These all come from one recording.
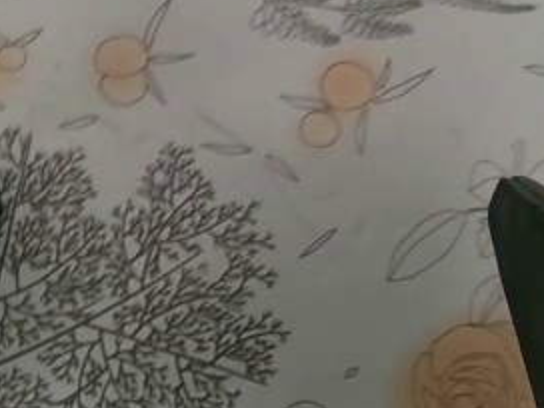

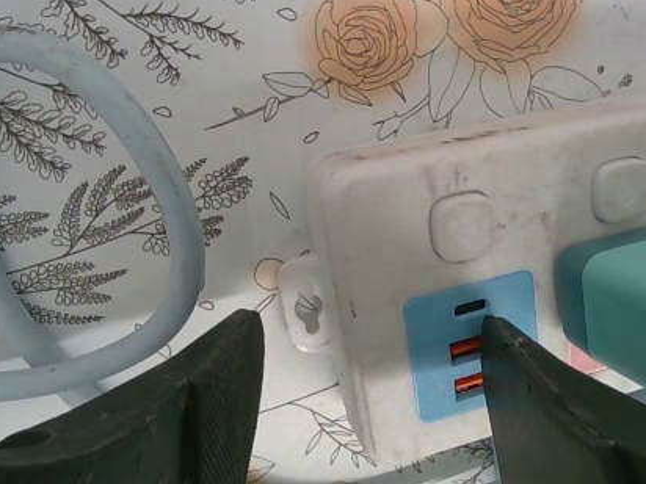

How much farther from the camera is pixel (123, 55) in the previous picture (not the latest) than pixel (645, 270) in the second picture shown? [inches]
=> 1.6 inches
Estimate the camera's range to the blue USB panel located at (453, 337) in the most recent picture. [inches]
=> 5.7 inches
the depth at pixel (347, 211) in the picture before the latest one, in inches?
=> 6.5 inches
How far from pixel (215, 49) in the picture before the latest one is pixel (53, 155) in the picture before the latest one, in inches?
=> 1.6 inches
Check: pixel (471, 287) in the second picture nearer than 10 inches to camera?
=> Yes
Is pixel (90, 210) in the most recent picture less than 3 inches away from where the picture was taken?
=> No
